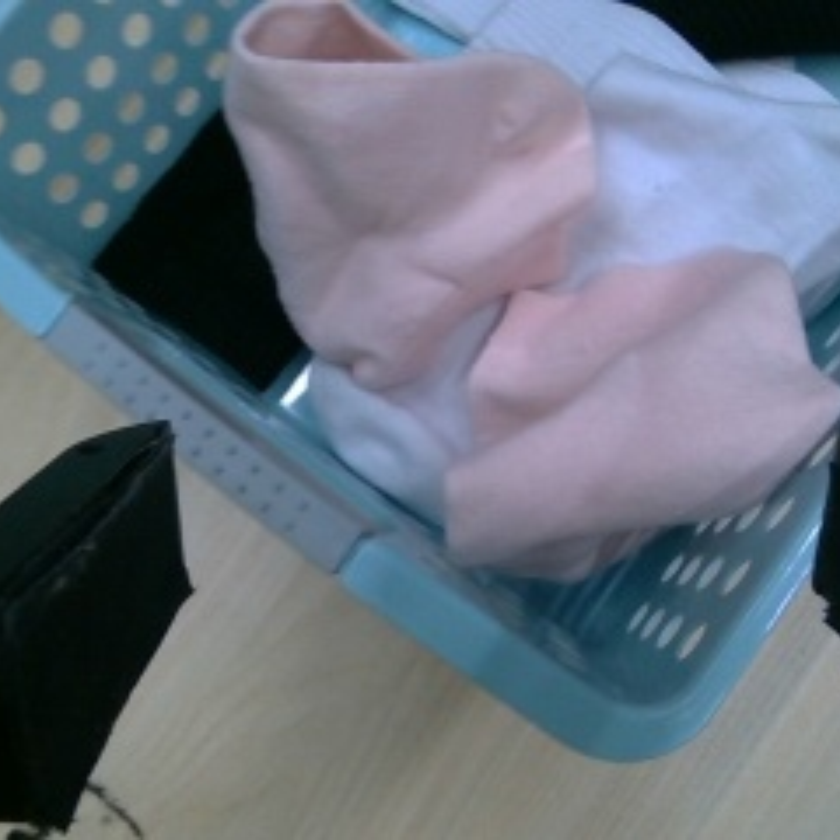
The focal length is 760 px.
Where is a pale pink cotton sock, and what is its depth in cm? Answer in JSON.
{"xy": [418, 159], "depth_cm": 17.9}
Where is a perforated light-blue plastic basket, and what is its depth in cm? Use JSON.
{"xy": [61, 103], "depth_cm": 19.8}
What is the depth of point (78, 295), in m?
0.168
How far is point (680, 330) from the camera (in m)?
0.159
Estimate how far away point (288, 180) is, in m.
0.179
